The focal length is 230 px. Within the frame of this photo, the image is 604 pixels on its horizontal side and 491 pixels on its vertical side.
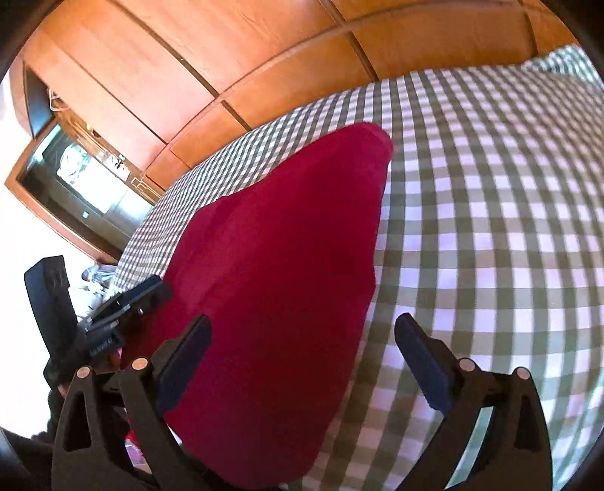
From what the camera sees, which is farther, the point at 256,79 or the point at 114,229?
the point at 114,229

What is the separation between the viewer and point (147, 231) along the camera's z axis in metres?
0.711

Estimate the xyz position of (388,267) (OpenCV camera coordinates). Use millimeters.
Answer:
(66, 11, 170)

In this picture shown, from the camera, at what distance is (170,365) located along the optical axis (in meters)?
0.065

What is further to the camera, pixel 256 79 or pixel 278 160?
pixel 256 79

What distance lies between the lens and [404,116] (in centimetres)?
24.5

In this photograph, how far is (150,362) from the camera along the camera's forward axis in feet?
0.206

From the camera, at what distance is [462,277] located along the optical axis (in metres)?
0.131

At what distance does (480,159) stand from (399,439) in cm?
23.7

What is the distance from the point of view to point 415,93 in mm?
258

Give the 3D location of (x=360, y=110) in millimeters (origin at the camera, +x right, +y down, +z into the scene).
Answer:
(93, -226, 308)

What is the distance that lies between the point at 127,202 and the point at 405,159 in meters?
3.211

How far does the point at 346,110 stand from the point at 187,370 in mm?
399

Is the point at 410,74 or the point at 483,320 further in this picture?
the point at 410,74

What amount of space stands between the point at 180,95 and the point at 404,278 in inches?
29.58

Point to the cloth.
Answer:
(279, 272)

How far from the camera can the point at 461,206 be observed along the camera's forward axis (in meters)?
0.154

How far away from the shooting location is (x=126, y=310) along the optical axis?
0.534 ft
